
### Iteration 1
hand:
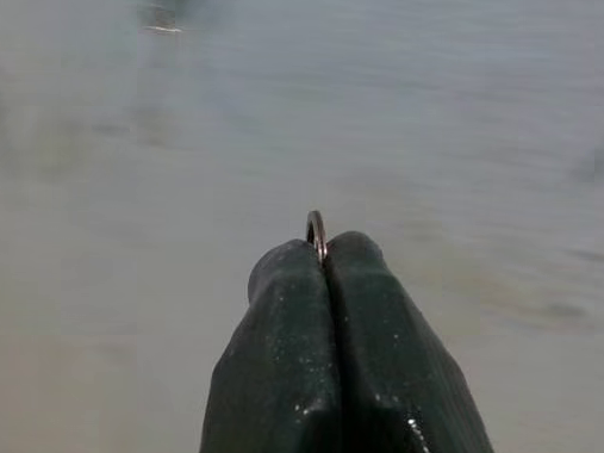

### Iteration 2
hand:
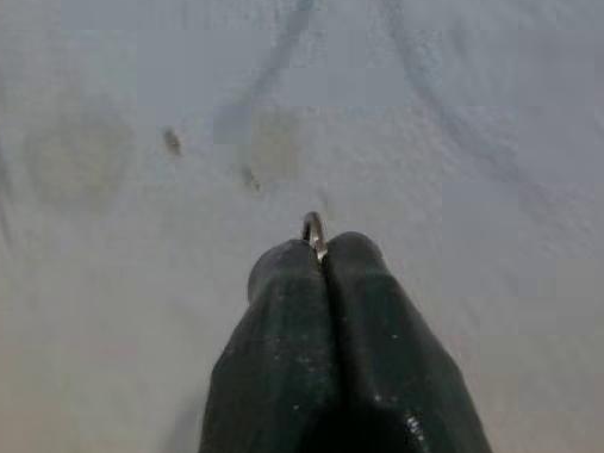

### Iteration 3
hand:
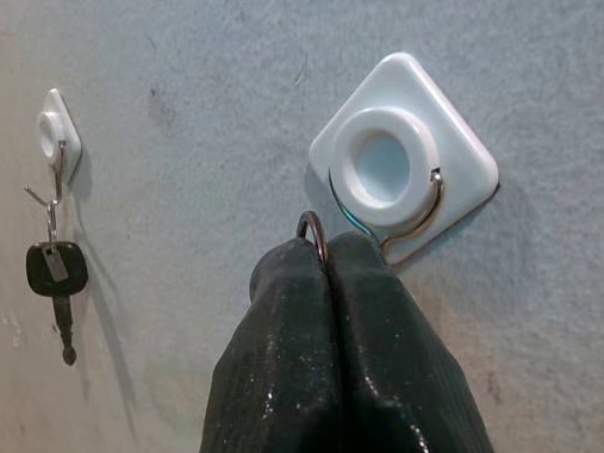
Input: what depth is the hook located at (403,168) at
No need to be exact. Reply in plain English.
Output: 12 cm, roughly.
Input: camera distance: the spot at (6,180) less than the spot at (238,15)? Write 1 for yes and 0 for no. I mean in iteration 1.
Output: 0
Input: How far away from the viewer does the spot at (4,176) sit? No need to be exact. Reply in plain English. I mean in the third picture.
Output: Roughly 37 cm from the viewpoint.
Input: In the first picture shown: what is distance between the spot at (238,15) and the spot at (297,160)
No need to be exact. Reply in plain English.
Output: Somewhere around 8 cm.
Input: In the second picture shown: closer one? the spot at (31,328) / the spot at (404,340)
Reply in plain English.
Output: That's the spot at (404,340).
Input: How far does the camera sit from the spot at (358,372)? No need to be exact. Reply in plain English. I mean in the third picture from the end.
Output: I'd say 6 cm.
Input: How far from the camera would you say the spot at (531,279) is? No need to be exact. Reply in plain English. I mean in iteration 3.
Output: I'd say 11 cm.
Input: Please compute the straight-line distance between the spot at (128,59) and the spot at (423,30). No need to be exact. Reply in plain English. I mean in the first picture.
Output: About 19 cm apart.
